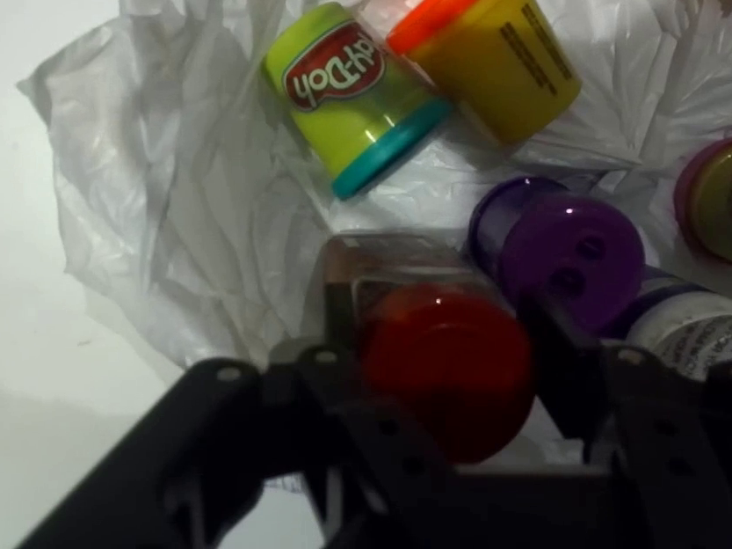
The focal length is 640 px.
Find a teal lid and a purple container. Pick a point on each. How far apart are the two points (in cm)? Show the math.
Teal lid: at (410, 129), depth: about 20.4 cm
Purple container: at (554, 239), depth: about 20.0 cm
Gap in the image plane: about 5.6 cm
Depth gap = 20.4 - 20.0 = 0.4 cm
Distance = sqrt(gap in the image plane^2 + depth gap^2) = sqrt(5.6^2 + 0.4^2) = 5.6 cm
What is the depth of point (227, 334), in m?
0.17
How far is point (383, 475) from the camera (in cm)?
8.6
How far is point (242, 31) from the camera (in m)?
0.20
